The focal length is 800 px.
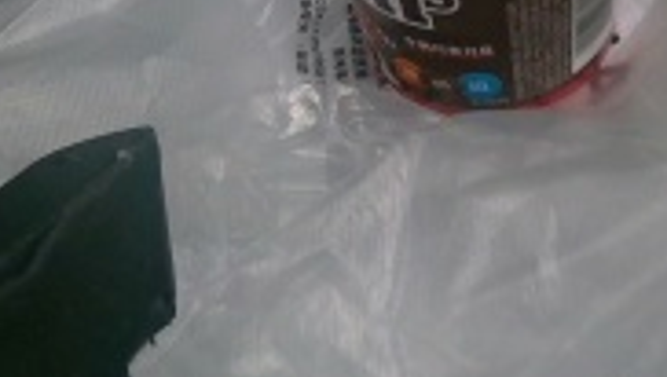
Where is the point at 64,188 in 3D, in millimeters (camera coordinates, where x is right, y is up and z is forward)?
(-24, 0, 79)

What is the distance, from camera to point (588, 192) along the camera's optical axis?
127mm

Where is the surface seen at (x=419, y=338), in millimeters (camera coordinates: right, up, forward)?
(15, -25, 137)

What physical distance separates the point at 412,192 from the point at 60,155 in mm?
75

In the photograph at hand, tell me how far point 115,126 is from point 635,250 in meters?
0.096

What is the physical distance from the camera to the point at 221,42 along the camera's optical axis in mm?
165

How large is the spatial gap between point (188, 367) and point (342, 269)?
0.030 metres

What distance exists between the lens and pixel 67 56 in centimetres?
15.9

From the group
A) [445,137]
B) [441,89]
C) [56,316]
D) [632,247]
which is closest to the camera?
[56,316]

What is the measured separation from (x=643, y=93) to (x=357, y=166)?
0.073 m

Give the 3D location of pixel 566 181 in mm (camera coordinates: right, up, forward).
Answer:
(39, 1, 130)

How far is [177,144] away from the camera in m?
0.158

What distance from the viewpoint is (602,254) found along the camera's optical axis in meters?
0.125

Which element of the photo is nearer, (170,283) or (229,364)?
(170,283)

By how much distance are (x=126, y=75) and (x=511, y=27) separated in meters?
0.074

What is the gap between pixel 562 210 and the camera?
0.129 metres

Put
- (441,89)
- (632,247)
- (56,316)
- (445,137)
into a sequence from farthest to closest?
(441,89) → (445,137) → (632,247) → (56,316)

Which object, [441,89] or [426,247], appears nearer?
[426,247]

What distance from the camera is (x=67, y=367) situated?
0.246ft

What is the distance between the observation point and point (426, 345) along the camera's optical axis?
13.6 centimetres

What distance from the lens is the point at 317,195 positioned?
0.503 feet

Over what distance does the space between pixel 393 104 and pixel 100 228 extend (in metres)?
0.096

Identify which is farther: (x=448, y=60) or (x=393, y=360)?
(x=448, y=60)
